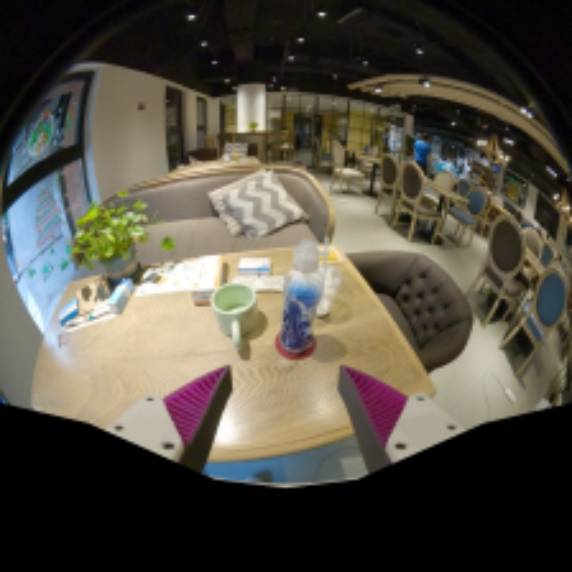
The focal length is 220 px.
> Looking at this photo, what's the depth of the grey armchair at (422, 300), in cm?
about 84.5cm
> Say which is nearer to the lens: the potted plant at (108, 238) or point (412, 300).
the potted plant at (108, 238)
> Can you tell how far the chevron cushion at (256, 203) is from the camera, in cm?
about 130.2cm
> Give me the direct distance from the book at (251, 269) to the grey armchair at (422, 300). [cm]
about 73.1cm
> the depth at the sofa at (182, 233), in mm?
about 1339mm
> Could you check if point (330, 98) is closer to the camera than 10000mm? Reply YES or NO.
YES
